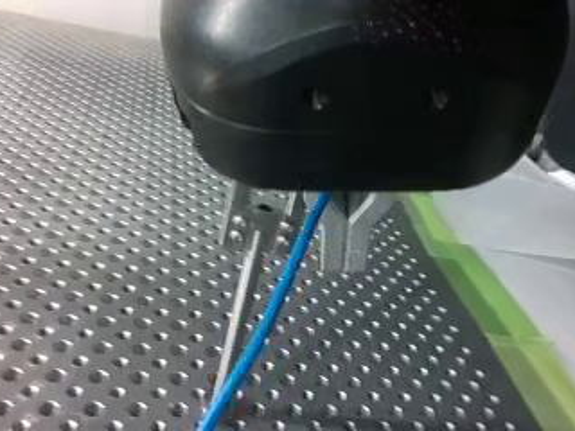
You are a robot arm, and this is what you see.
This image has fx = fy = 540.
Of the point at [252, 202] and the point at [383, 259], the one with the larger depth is the point at [383, 259].
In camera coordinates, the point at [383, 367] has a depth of 13.1 inches.
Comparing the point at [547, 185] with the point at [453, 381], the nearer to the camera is the point at [453, 381].
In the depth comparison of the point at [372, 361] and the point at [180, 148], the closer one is the point at [372, 361].
